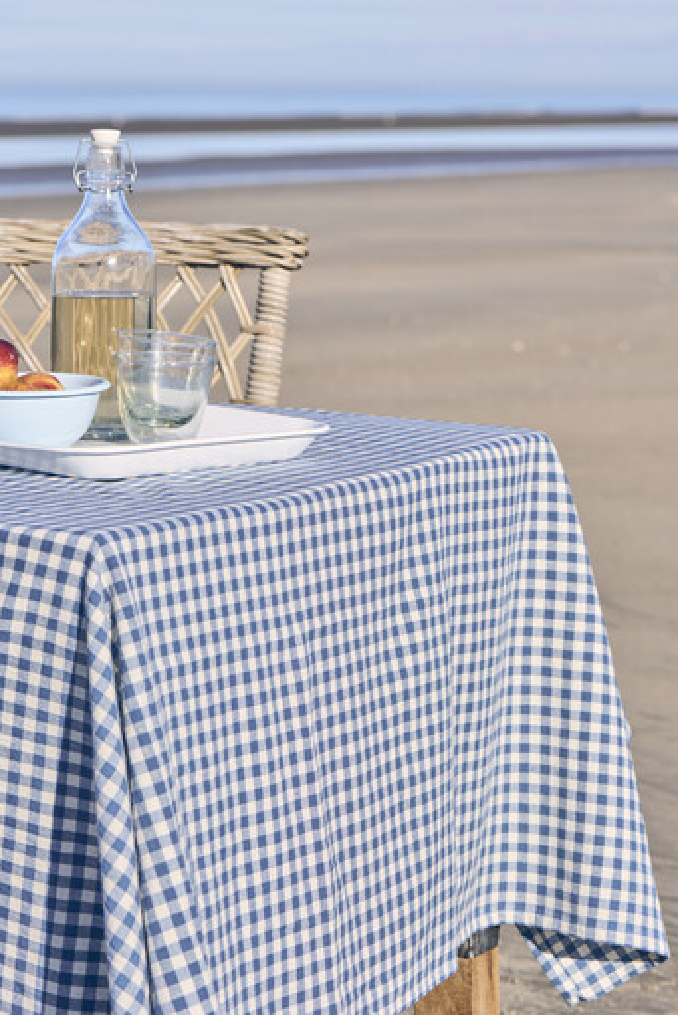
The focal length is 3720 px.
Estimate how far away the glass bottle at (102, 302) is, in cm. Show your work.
Opposite edges: (102, 128), (102, 437)
True size ~ 29.5 cm
Size in the image = 437 - 128 = 309 px
Distance = focal length * true size / size in the image = 3720 * 29.5 / 309 = 355.1 cm
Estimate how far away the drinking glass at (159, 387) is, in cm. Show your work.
Opposite edges: (162, 331), (162, 441)
True size ~ 10.1 cm
Size in the image = 441 - 331 = 110 px
Distance = focal length * true size / size in the image = 3720 * 10.1 / 110 = 341.6 cm
